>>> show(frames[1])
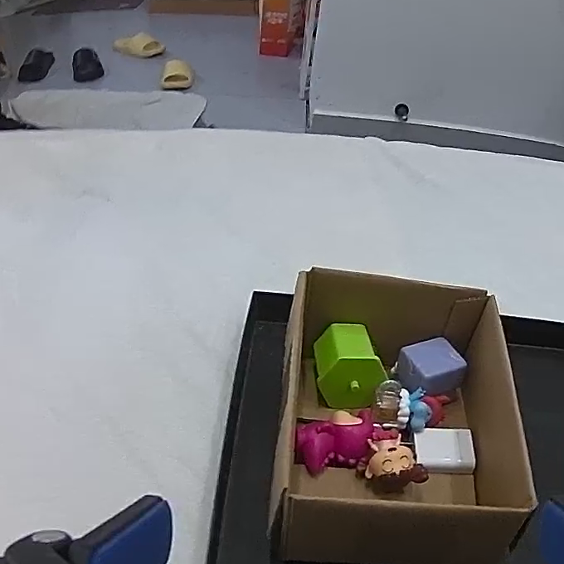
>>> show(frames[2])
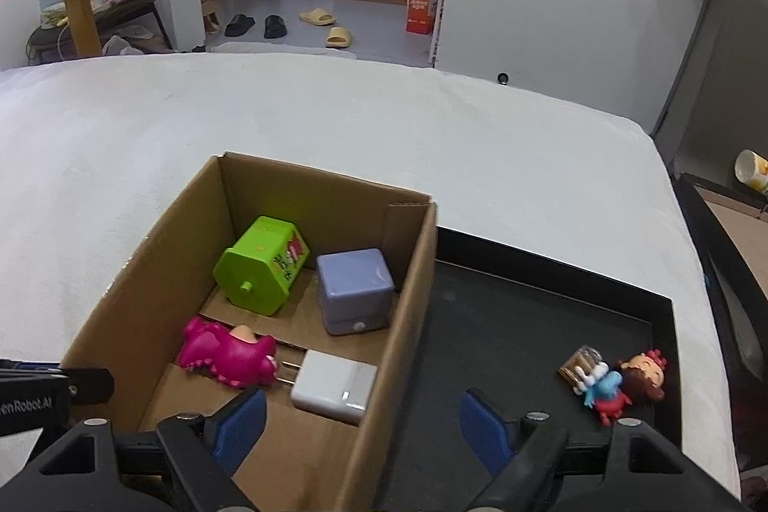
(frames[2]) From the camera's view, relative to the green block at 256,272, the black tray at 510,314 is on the right.
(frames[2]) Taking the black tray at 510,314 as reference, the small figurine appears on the left side in the photo.
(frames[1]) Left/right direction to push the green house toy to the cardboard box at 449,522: right.
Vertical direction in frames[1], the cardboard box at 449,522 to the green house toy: up.
